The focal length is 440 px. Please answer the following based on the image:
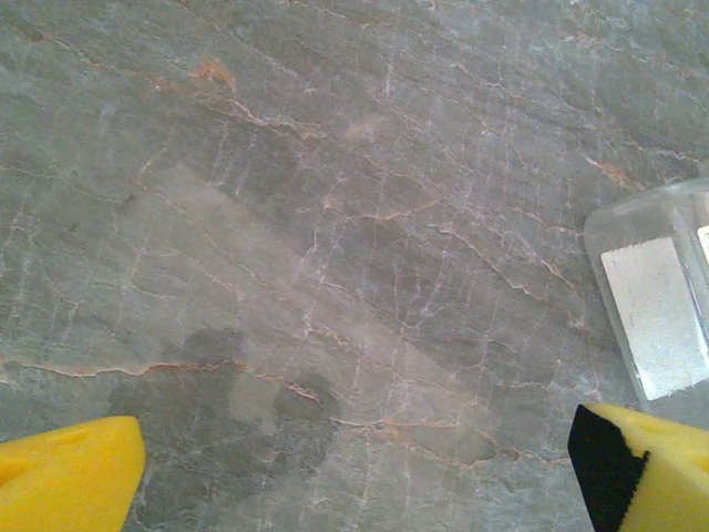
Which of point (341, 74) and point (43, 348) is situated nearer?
point (43, 348)

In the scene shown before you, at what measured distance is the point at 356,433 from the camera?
0.189 meters

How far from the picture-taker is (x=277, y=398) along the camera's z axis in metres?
0.181

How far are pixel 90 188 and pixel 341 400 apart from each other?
136 mm

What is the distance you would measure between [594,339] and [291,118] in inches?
7.85

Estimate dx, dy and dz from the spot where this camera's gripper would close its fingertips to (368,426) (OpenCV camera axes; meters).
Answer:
(0.007, 0.035, 0.097)

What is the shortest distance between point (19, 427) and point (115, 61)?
0.495ft

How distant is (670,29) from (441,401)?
1.059ft

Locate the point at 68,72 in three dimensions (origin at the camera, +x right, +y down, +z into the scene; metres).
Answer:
(-0.118, -0.081, 0.181)

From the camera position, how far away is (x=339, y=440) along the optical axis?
18.6 centimetres

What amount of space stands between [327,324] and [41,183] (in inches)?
5.04

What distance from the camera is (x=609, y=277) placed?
0.769 ft

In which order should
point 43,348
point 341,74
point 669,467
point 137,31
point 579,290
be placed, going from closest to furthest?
point 669,467, point 43,348, point 137,31, point 341,74, point 579,290

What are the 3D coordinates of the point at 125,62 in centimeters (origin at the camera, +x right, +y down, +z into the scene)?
(-9.8, -9.0, 18.9)

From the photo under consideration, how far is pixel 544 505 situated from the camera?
210mm

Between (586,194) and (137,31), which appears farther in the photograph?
(586,194)

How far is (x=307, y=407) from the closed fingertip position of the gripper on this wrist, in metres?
0.096

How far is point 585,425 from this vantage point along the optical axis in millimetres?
86

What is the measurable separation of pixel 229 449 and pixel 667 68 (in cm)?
37.0

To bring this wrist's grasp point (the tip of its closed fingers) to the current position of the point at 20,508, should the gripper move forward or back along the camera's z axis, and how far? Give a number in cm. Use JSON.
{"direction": "back", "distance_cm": 2.8}

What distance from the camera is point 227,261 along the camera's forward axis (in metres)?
0.186

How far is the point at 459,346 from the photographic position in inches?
8.36

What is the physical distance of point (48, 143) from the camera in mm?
173

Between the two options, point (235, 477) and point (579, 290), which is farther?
point (579, 290)

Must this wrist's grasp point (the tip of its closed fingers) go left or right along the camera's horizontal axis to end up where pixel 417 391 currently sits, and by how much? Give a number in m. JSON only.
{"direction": "right", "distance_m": 0.030}

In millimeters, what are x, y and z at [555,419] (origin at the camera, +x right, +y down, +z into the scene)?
(105, 78, 221)

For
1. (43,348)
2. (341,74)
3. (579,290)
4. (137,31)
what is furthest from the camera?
(579,290)
